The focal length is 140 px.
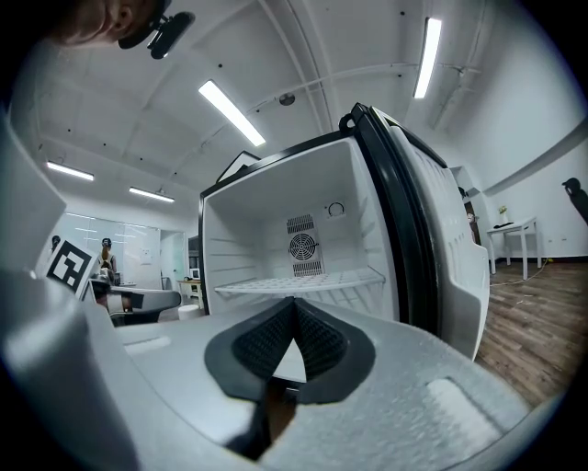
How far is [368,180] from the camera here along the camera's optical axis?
18.2 cm

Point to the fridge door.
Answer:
(449, 268)

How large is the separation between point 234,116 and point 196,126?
90.1 centimetres

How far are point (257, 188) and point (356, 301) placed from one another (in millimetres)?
390

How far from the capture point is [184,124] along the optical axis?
147.5 cm

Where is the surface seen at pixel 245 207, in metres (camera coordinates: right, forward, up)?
(-0.140, 0.385, 0.067)

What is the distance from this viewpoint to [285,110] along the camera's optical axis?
5.890 feet

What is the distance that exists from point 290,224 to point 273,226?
0.065m

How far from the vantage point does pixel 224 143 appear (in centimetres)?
208.1

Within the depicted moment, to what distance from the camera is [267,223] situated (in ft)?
1.563

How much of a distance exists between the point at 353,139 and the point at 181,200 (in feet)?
15.415

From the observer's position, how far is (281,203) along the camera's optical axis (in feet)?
1.307

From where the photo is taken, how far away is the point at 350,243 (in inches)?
14.43

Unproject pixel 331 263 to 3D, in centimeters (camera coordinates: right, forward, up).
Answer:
(10.5, 38.1, -9.3)

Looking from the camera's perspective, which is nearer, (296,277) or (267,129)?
(296,277)

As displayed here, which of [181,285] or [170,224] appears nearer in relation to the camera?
[181,285]

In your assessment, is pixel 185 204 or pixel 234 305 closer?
pixel 234 305

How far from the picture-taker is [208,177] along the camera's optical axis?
2.784 metres
